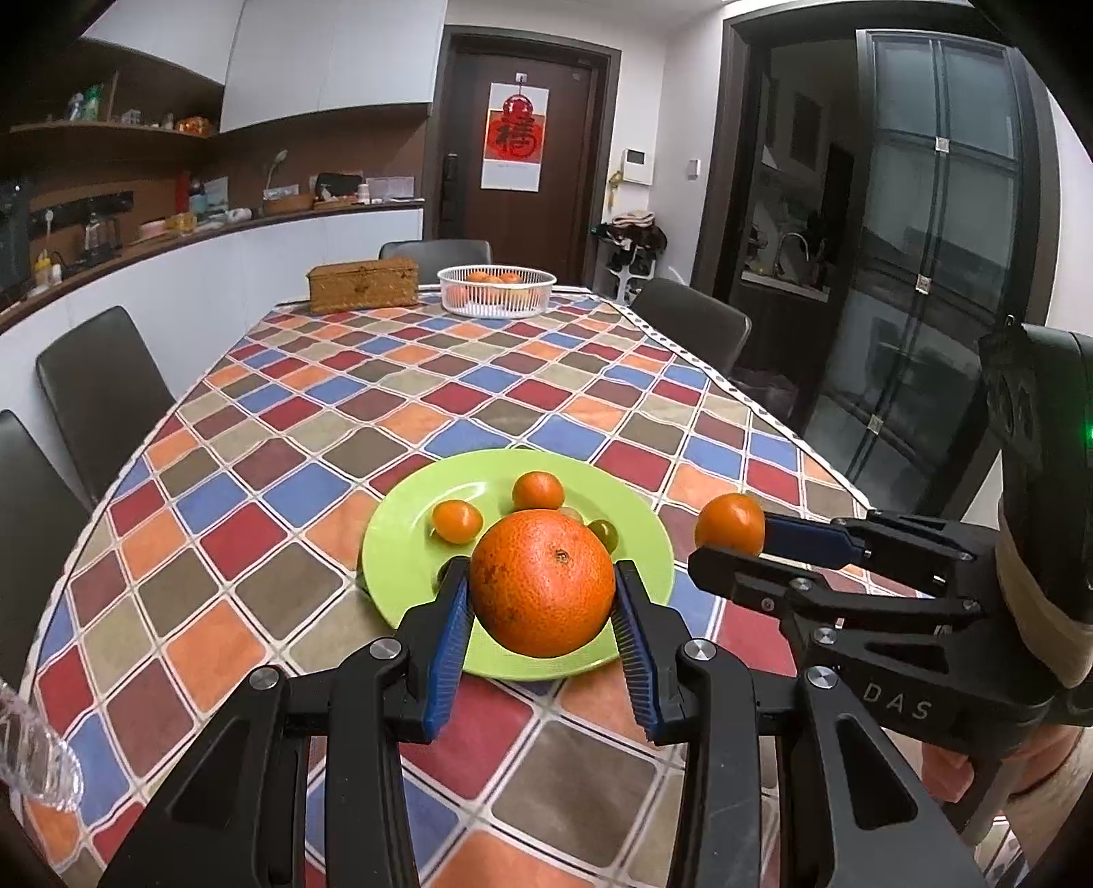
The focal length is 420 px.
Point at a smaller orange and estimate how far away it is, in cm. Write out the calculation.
Pixel: (457, 522)
Endpoints: (449, 542), (463, 500)
Apparent span = sqrt((463 - 449)^2 + (542 - 500)^2) = 44 px
Real span ≈ 3.2 cm
Depth = focal length * real span / apparent span = 420 * 3.2 / 44 = 30.5 cm
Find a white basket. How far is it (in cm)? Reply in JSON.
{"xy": [464, 297], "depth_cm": 79.3}
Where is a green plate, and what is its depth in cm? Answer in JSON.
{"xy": [404, 556], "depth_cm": 27.3}
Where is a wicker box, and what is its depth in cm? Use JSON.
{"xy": [374, 282], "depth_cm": 80.7}
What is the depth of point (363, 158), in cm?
152.1
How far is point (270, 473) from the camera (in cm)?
34.6
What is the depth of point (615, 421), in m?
0.49
